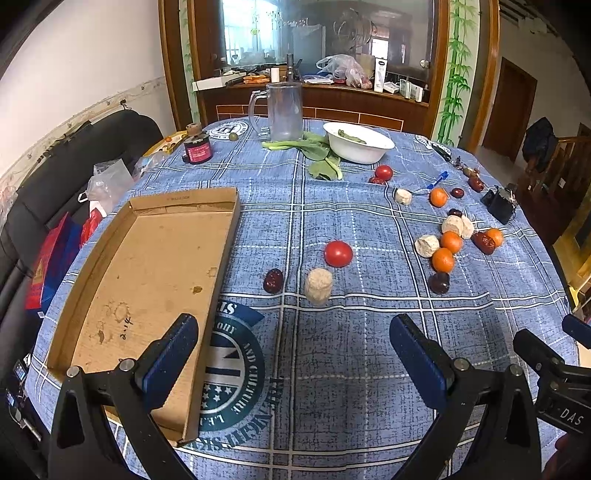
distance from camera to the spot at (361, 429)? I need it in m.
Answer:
0.138 m.
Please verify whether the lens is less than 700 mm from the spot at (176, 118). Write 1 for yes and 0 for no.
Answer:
0
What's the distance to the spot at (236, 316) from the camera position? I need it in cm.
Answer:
I'd estimate 21.4 cm.
